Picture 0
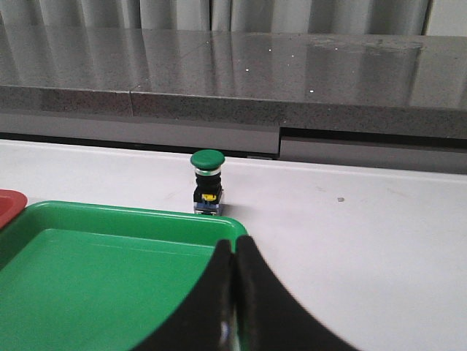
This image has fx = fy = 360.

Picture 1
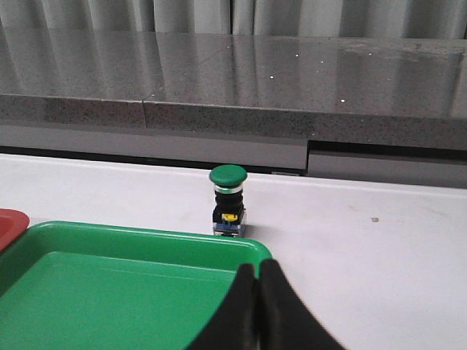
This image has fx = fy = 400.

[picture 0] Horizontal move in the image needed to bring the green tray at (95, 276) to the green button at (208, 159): right.
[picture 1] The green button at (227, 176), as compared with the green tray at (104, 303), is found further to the right in the image.
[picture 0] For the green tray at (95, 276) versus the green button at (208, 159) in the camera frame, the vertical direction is down.
